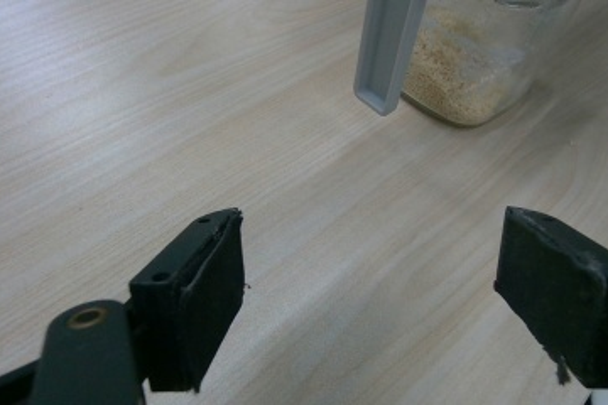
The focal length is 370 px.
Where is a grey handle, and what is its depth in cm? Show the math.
Location: (389, 59)
Edges: (360, 46), (409, 59)
Apparent size = √((409 - 360)² + (59 - 46)²) = 51 px
Physical size ≈ 2.2 cm
Depth = focal length · physical size / apparent size = 370 · 2.2 / 51 = 16.0 cm
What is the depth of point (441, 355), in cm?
13.3
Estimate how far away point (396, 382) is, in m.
0.127
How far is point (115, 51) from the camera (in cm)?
21.6
